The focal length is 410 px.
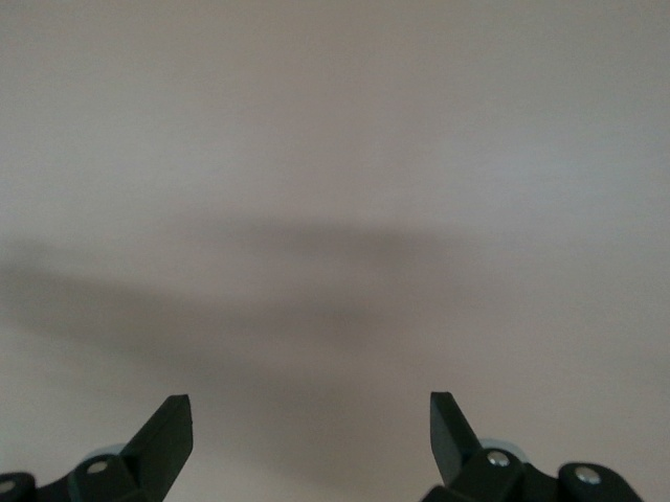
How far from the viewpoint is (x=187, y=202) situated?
498 mm

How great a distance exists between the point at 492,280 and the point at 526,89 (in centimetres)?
18.2

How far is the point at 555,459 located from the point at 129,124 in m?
0.62

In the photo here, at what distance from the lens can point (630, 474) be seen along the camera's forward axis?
380mm

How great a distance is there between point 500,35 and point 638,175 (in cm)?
17.6

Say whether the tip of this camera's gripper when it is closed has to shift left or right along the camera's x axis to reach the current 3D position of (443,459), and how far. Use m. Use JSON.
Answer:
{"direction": "right", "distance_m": 0.045}

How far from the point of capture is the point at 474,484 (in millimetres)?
94

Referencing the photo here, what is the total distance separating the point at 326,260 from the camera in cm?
45.1

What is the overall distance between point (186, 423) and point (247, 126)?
0.38 m

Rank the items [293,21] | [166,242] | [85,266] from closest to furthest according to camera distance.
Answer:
[293,21], [166,242], [85,266]

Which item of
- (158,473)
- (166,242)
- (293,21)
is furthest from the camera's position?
(166,242)

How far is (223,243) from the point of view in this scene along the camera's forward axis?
48.8 cm

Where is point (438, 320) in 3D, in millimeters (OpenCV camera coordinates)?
(105, 71, 422)

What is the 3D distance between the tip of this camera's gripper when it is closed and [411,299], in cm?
28.0

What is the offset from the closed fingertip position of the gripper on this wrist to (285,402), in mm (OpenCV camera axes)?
(-52, 120, 323)

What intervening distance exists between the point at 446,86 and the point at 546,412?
0.34 m

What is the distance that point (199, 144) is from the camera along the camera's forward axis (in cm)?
48.4

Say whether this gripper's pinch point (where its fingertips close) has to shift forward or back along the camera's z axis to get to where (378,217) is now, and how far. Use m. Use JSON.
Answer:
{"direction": "forward", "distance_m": 0.264}

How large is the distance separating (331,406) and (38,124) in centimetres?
55.1

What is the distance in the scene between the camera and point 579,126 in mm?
362

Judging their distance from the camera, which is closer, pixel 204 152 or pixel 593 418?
pixel 593 418

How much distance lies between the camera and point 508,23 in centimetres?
36.8

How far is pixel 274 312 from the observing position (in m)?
0.48

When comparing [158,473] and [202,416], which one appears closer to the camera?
[158,473]

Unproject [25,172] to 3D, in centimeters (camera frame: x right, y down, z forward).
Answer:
(-44.8, -11.6, 57.6)

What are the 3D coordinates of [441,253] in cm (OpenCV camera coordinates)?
(10.6, 0.1, 41.4)

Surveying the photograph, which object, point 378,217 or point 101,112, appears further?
point 101,112
